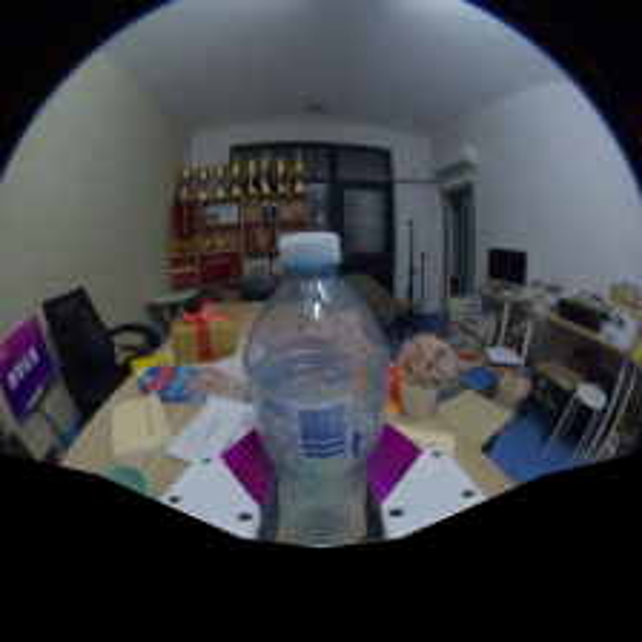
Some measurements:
1. Determine whether point x=528, y=239 is located at a distance greater than 4m from the camera. Reply YES or NO.
NO
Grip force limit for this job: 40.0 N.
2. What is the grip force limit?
40.0 N
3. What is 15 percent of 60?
15 percent of 60 is 9.
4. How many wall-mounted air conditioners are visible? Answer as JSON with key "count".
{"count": 1}
5. Between point x=462, y=414 and the monitor seen at x=511, y=273, what's the distance?
1.99m
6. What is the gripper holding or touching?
A clear plastic bottle
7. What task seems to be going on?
Grasping an item on a table
